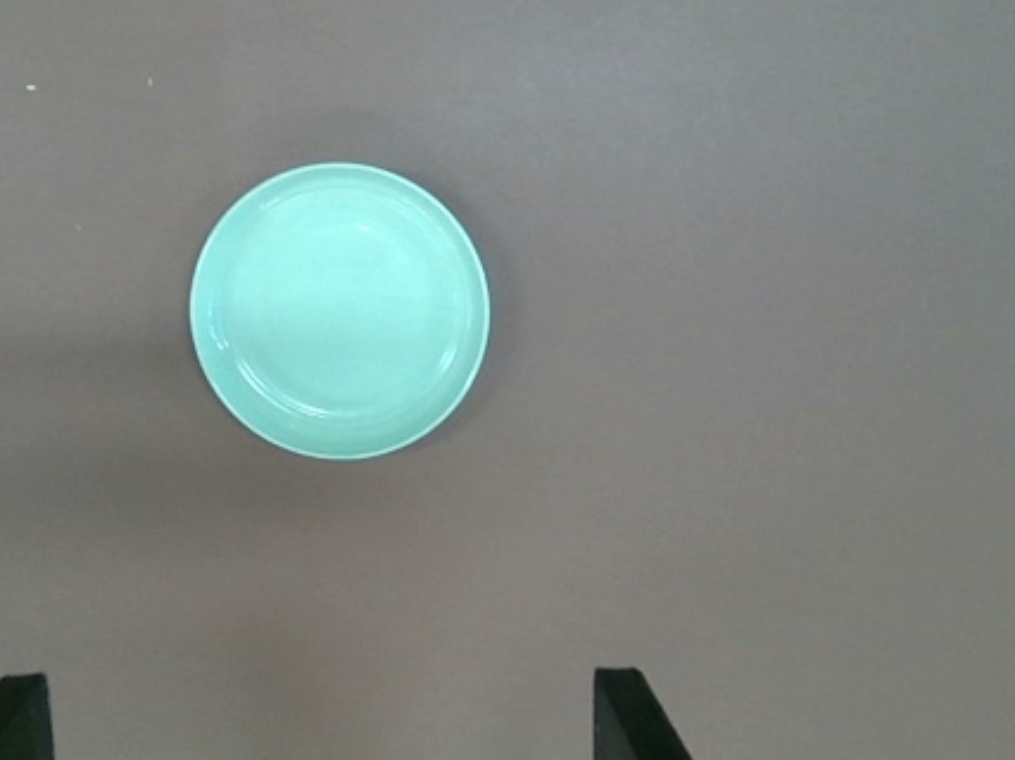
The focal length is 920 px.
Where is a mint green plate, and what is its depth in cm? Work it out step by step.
Location: (338, 302)
Opposite edges: (191, 312), (488, 312)
Size in the image = 488 - 191 = 297 px
Physical size ≈ 19.7 cm
Depth = focal length * physical size / size in the image = 920 * 19.7 / 297 = 61.0 cm
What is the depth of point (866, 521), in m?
0.637
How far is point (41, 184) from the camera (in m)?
0.628
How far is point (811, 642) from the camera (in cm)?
65.4
